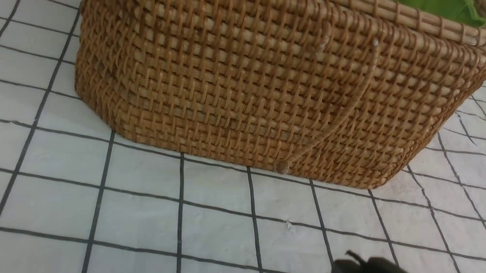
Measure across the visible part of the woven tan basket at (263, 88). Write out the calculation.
Actual span ≈ 24.7 cm
Edges: (78, 94), (471, 94)
Span in pixels = 471 − 78 = 393 px
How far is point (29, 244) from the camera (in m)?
0.223
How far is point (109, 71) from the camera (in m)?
0.266
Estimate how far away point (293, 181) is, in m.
0.315
